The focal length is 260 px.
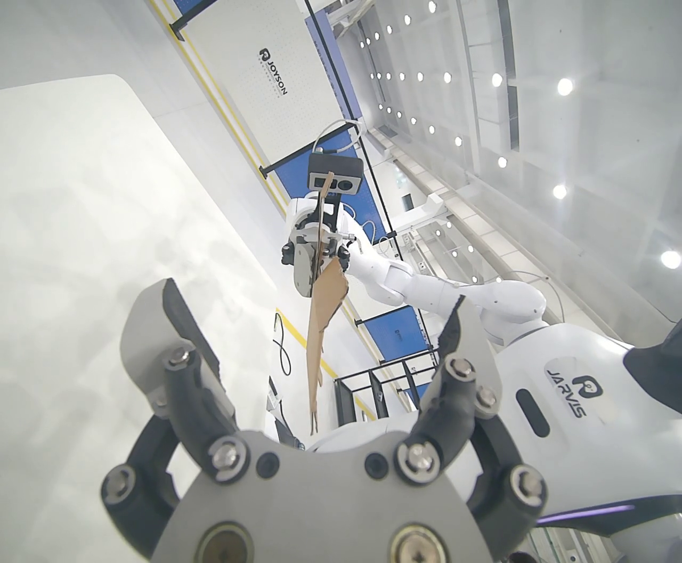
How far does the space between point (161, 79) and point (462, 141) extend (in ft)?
18.21

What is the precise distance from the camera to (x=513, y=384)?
39.0cm

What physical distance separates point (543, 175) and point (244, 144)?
443.2 centimetres

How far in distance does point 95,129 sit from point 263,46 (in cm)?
274.2

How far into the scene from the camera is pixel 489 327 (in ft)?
1.83

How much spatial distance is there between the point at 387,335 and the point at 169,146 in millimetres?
4499

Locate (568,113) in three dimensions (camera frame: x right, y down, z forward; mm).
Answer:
(3153, -2246, 3020)

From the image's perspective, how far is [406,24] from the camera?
15.989ft

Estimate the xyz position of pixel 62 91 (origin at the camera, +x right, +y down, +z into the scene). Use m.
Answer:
(-0.365, -0.269, 0.309)

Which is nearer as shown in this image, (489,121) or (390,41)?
(489,121)

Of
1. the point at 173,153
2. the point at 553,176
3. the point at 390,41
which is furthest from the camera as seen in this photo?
the point at 390,41

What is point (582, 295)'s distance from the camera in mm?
3941

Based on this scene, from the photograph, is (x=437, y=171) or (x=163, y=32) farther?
(x=437, y=171)

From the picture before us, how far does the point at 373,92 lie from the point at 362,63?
0.65 meters

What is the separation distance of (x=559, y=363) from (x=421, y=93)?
23.399ft

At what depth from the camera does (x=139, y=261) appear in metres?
0.36

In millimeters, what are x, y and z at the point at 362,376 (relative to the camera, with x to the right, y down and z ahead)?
(473, 1183, 3345)

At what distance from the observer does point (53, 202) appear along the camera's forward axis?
267mm

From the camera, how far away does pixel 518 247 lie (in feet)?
15.89

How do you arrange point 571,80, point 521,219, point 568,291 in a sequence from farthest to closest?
point 521,219
point 568,291
point 571,80

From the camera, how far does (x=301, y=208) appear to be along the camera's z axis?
0.43 metres

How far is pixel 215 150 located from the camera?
82.40 inches

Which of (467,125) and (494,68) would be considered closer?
(494,68)
